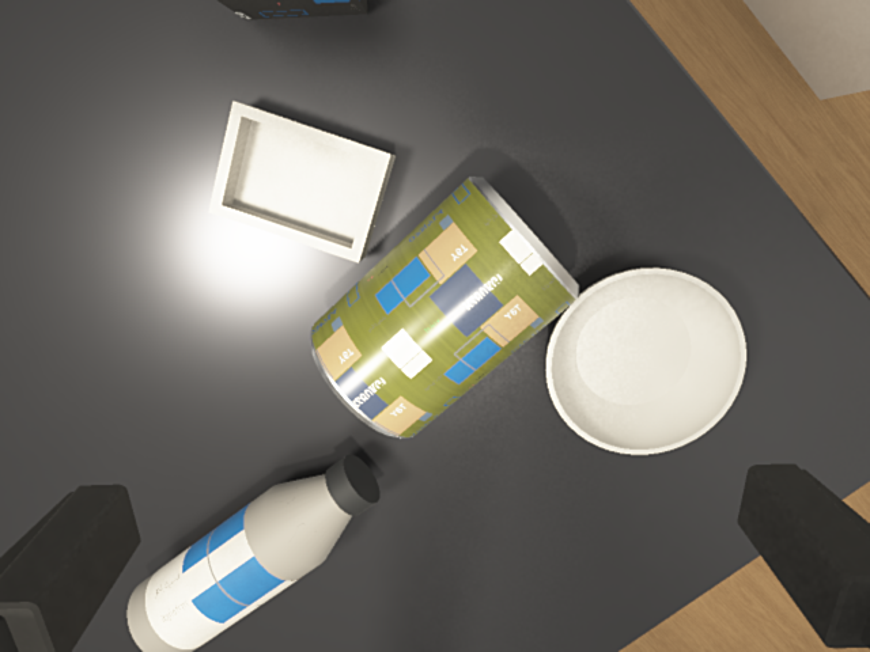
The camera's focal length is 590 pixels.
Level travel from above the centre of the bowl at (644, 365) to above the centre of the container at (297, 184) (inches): 7.6 inches
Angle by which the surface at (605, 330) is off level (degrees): 0 deg
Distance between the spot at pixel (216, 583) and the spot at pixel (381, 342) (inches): 6.8 inches
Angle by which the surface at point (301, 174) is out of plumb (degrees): 90 deg
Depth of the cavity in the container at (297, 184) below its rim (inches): 0.6 inches
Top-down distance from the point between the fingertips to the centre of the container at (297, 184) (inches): 3.6 inches
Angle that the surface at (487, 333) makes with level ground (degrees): 25 deg
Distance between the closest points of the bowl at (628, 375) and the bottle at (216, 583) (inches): 4.3 inches
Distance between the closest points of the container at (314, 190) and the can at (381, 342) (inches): 0.4 inches
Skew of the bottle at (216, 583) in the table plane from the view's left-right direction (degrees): 38 deg
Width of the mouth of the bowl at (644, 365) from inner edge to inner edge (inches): 3.6 inches
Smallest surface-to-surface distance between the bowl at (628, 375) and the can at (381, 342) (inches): 0.2 inches
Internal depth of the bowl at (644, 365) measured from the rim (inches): 0.9 inches
